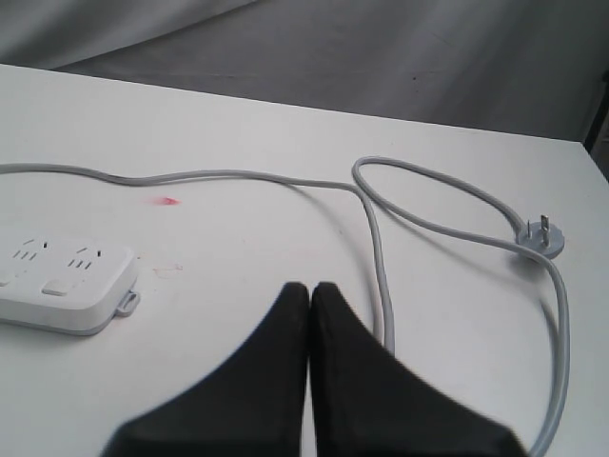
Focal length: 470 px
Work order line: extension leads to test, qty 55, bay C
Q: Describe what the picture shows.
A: A dark gripper points over a white tabletop where a grey cable loops around to a plug on the right, with a white socket block at the left edge and a grey backdrop behind.
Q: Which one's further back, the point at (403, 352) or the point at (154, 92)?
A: The point at (154, 92)
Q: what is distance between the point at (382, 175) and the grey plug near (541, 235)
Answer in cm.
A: 18.2 cm
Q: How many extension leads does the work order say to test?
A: The work order lists 55 extension leads to test.
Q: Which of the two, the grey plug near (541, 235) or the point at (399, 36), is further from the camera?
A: The point at (399, 36)
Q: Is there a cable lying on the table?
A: Yes, a grey one.
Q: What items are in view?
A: A white table, a grey cable, a grey plug, part of a white power strip, and a dark gripper at the bottom edge.
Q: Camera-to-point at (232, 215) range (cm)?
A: 45.7 cm
